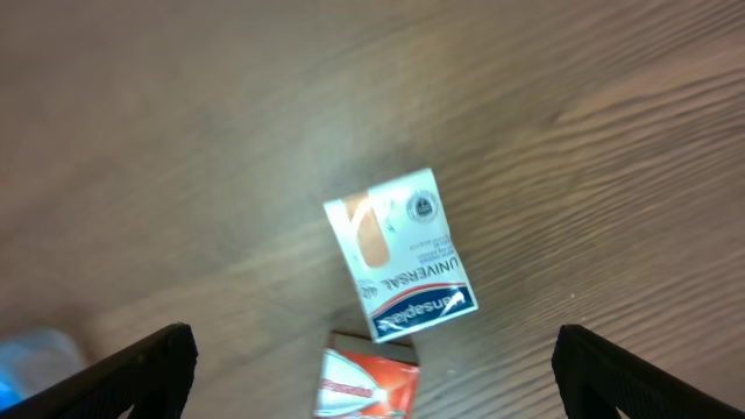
The red box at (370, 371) appears at a camera distance of 27.9 cm.
The lateral and vertical move bringing the gripper in line with the red box is 0.0 cm right and 15.5 cm down.
